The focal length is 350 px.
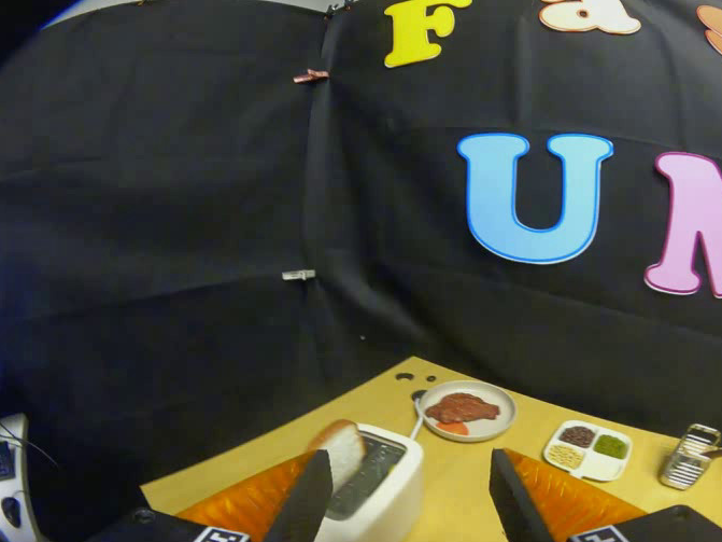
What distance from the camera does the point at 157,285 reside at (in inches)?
30.95

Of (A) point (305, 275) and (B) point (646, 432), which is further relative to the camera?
(A) point (305, 275)

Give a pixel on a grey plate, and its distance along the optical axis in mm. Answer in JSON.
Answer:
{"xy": [500, 426], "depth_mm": 583}

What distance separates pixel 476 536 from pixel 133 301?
89.5 centimetres

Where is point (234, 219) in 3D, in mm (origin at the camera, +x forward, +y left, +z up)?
(909, 346, 166)

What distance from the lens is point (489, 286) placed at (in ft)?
2.46

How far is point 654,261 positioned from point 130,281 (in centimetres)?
112.8

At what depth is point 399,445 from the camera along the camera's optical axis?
0.35 metres

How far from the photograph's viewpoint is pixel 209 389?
2.880 feet

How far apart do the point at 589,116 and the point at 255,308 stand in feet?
3.20

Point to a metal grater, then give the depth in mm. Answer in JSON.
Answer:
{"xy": [688, 455], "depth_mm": 297}

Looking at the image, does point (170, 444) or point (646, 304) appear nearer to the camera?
point (646, 304)

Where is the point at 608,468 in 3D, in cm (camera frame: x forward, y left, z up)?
(38.4, -39.8, -36.6)

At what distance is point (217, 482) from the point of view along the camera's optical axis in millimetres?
469

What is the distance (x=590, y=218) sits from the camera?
0.56 m

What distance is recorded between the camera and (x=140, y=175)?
28.31 inches

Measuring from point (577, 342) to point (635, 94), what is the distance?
608 mm

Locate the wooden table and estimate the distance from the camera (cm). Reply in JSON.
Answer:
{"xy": [444, 528], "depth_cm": 35.8}

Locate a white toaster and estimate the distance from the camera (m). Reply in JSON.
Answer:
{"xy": [369, 524], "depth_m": 0.243}

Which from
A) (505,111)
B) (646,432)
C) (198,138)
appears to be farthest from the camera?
(198,138)

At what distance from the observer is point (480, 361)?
0.80 m
